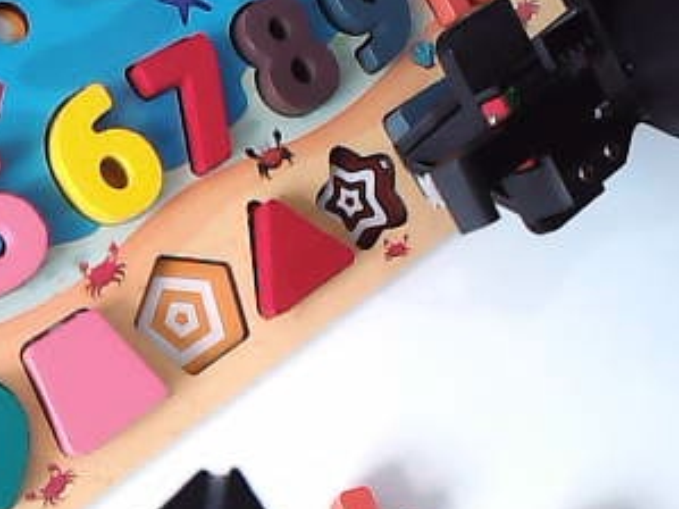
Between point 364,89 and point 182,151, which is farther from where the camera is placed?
point 364,89

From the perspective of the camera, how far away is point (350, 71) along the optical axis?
353mm

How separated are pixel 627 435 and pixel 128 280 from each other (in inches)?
6.72

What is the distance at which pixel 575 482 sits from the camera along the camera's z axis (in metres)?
0.327

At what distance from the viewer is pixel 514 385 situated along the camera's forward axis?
34.0cm

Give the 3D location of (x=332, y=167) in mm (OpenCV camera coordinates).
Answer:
(-2, -28, 341)

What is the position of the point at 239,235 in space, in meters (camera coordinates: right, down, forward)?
(-0.031, -0.006, 0.318)

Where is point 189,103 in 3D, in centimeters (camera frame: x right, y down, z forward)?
(-4.5, -4.5, 31.3)

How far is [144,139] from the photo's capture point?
0.302m

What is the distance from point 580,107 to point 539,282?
0.341 feet

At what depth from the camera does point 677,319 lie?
374 mm

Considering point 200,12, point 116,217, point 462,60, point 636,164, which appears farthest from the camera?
point 636,164

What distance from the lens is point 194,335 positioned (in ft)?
0.999

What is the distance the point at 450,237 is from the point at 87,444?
15.0cm

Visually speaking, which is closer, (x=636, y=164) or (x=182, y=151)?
(x=182, y=151)

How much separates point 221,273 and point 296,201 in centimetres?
3.7

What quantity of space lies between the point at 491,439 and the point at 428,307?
0.160ft

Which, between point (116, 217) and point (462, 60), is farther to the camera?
point (116, 217)

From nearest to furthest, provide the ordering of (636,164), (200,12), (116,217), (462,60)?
(462,60)
(116,217)
(200,12)
(636,164)

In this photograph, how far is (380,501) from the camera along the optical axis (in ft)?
1.000

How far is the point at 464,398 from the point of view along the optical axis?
0.332 m

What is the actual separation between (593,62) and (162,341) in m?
0.141

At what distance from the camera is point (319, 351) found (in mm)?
325
